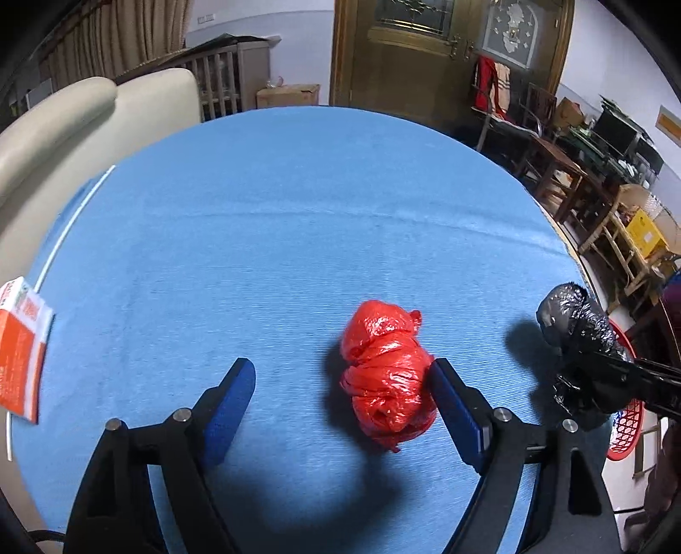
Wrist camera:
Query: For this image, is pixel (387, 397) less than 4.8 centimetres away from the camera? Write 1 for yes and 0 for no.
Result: 0
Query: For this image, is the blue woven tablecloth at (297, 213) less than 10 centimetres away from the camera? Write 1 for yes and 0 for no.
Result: 0
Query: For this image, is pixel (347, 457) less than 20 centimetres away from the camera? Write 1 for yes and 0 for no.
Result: 1
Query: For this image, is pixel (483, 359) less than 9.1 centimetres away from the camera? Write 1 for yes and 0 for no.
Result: 0
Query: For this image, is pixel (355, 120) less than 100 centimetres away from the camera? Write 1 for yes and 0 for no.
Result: 1
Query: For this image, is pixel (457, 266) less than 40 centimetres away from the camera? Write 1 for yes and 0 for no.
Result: 1
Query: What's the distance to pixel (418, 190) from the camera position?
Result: around 29.0 centimetres
